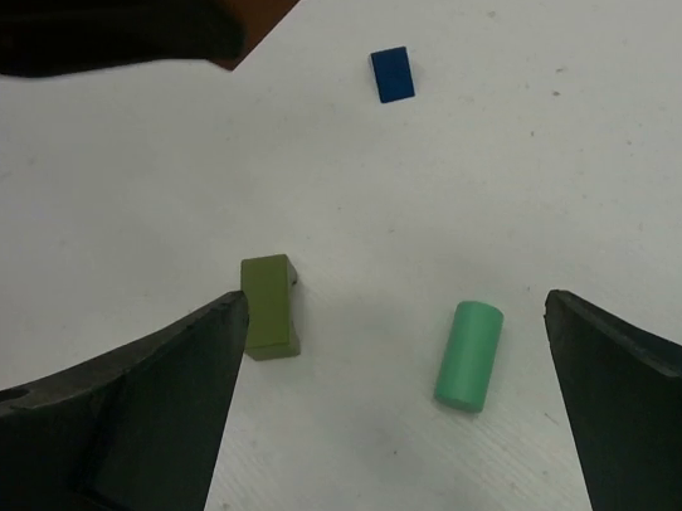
**Question:** Scanning this photo from bottom to top, which do you reach first, the blue block at (391, 69) or the mint-green cylinder at (464, 374)?
Options: the mint-green cylinder | the blue block
**Answer:** the mint-green cylinder

**Question:** Measuring x from the photo's centre, increasing to the right, is the mint-green cylinder at (464, 374)'s horizontal error negative or positive?
Options: negative | positive
**Answer:** positive

**Question:** Would the mint-green cylinder at (464, 374) take up less of the picture if it were relocated to the blue block at (391, 69)'s position?
Options: no | yes
**Answer:** yes

